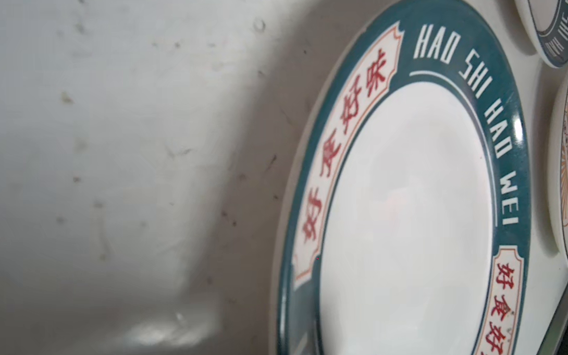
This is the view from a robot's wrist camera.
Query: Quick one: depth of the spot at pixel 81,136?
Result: 6.6 centimetres
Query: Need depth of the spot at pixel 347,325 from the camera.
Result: 10.7 centimetres
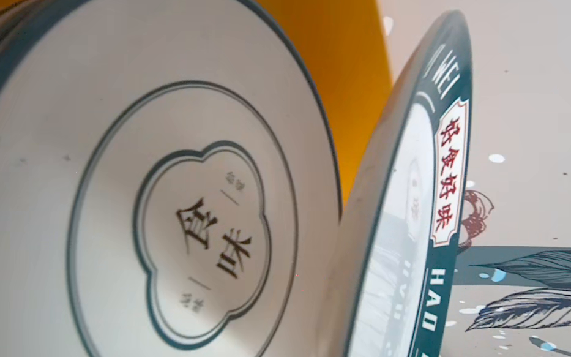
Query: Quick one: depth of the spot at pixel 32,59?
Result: 10.0 centimetres
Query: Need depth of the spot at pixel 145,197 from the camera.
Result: 13.7 centimetres
